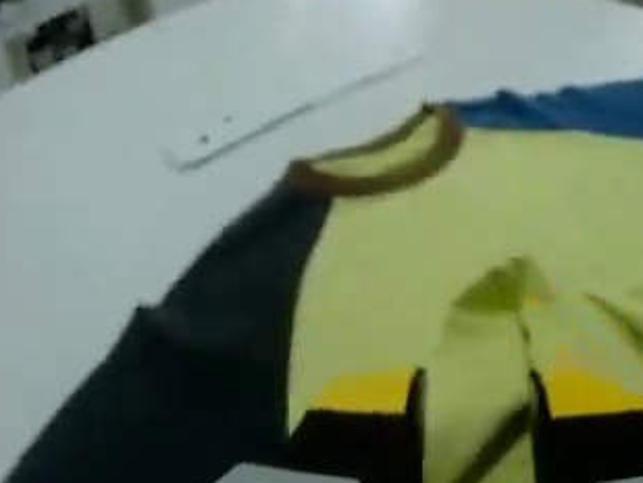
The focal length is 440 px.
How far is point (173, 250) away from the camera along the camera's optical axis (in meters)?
0.272

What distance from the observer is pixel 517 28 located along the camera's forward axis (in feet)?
1.527

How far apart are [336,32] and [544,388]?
527mm

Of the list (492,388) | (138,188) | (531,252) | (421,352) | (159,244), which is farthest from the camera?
(138,188)

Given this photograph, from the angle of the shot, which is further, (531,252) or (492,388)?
(531,252)

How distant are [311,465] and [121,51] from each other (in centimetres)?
77.4

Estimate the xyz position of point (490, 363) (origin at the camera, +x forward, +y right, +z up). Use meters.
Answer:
(0.160, 0.063, -0.049)

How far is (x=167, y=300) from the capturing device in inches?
9.38

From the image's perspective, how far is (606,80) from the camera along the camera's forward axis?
1.111 ft

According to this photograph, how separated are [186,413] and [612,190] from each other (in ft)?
0.882

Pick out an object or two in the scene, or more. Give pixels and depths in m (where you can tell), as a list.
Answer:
- brown collar [383, 142]: 0.304 m
- dark grey sleeve [144, 402]: 0.192 m
- blue sleeve [623, 100]: 0.301 m
- long white strip [290, 107]: 0.379 m
- white table [40, 215]

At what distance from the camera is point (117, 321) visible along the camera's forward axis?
23.9 cm

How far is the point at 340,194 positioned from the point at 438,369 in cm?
13.5

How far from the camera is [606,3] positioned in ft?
1.759

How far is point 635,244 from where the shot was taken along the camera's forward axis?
0.194 metres

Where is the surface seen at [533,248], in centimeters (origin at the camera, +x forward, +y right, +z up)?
(21.0, 10.9, -0.5)

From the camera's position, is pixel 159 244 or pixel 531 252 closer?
pixel 531 252

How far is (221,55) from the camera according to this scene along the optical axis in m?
0.526
